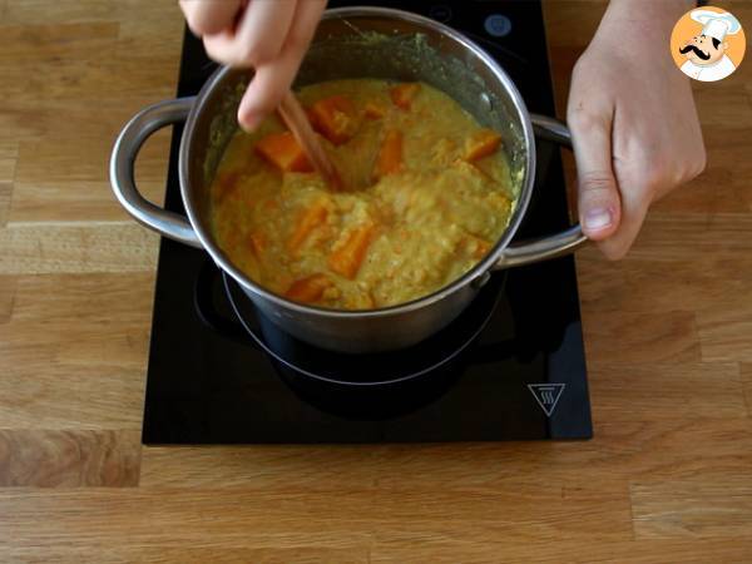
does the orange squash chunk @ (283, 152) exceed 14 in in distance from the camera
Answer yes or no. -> Yes
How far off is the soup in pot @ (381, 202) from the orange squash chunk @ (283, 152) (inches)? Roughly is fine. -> Around 3 in
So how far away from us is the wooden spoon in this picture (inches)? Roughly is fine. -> Around 30 in
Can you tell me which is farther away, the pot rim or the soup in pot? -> The soup in pot
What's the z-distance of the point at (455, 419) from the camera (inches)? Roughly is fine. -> Around 30 in
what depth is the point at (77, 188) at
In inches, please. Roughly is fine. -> Around 33 in
